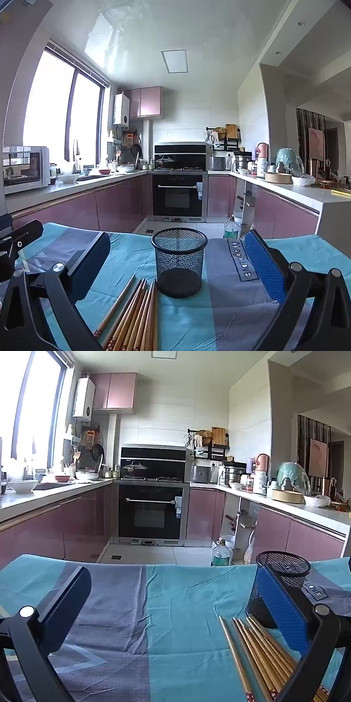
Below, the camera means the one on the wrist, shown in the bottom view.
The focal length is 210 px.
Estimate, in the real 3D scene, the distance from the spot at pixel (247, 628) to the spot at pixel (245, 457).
about 2.21 metres
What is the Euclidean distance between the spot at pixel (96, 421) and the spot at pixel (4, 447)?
about 1.57 metres
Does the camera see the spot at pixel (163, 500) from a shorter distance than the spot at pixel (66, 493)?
no
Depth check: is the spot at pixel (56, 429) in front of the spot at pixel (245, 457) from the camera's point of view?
yes
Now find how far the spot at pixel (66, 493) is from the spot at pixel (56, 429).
about 1.33 metres
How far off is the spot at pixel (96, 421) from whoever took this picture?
about 2.35 metres
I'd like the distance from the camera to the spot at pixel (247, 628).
about 0.24 metres
